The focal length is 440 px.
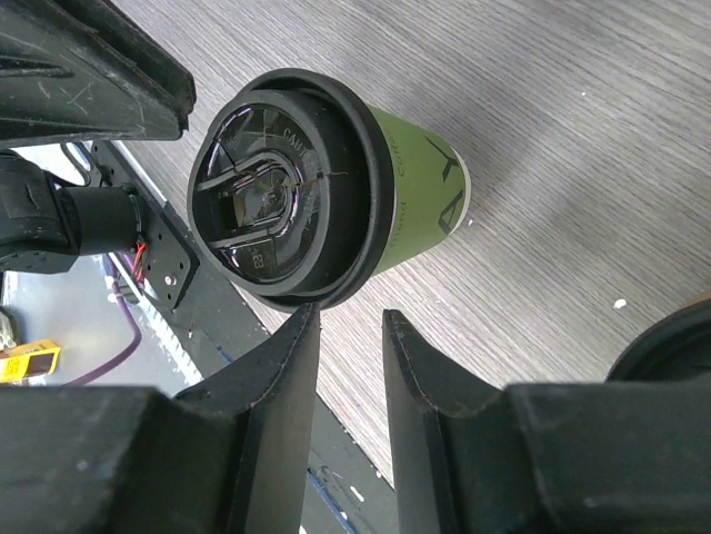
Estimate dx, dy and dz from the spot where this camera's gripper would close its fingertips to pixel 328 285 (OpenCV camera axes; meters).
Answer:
(-0.007, -0.011, 0.002)

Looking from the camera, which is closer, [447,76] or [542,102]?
[542,102]

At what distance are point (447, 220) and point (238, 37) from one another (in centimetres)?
22.9

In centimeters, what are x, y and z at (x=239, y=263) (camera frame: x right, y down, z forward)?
(-4.4, -0.1, 16.4)

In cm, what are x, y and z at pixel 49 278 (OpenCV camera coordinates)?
(-43.2, 1.7, 60.5)

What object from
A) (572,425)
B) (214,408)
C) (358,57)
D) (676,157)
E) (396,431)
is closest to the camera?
(572,425)

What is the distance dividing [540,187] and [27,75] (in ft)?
0.68

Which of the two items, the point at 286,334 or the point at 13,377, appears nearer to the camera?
the point at 286,334

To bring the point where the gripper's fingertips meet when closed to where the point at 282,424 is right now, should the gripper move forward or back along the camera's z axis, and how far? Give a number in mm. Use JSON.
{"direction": "back", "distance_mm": 71}

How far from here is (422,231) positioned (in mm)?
175

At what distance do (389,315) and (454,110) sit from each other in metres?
0.14

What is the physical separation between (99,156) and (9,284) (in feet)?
1.39

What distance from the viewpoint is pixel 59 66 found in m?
0.13

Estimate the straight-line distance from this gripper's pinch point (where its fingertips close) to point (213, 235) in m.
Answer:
0.06

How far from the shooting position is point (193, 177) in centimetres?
16.7

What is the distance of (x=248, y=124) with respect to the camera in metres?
0.15

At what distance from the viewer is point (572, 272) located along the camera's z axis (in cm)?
20.7

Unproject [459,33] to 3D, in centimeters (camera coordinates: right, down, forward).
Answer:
(5.3, -12.0, 22.2)

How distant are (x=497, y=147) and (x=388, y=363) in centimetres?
14.4

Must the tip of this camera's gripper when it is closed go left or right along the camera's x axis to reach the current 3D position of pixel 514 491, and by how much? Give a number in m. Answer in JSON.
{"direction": "right", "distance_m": 0.017}

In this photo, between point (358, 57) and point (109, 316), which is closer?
point (358, 57)

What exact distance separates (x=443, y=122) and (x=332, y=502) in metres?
0.28

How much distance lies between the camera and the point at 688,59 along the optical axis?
0.560ft

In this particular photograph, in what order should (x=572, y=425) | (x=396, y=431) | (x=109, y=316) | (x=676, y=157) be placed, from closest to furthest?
1. (x=572, y=425)
2. (x=396, y=431)
3. (x=676, y=157)
4. (x=109, y=316)

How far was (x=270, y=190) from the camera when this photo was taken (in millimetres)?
152

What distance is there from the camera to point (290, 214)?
0.14 meters

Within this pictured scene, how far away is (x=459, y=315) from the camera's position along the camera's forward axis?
246 mm
